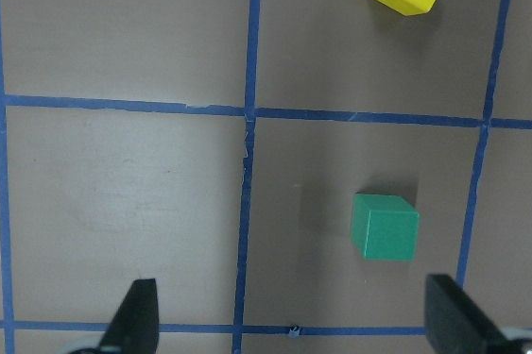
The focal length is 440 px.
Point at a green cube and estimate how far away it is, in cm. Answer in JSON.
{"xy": [385, 227], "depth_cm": 41.0}
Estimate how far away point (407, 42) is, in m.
0.43
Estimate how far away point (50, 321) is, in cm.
46.3
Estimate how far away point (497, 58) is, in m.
0.44
